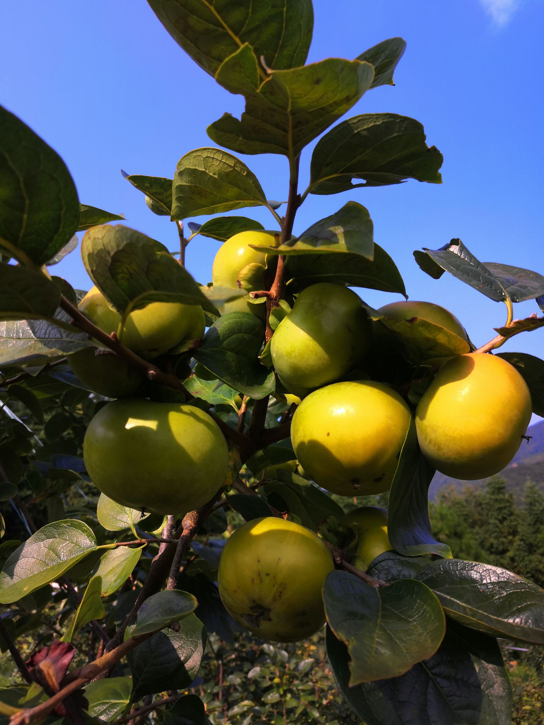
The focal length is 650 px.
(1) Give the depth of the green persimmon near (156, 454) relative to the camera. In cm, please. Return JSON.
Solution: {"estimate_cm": 33.2}
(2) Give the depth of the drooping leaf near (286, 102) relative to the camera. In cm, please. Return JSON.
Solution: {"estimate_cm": 34.9}
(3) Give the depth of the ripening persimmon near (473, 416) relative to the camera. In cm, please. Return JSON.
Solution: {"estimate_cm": 35.3}
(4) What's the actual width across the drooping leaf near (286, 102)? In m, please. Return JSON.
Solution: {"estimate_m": 0.064}
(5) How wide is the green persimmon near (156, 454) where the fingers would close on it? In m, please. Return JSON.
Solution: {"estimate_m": 0.076}
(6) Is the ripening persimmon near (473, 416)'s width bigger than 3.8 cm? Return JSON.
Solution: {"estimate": true}
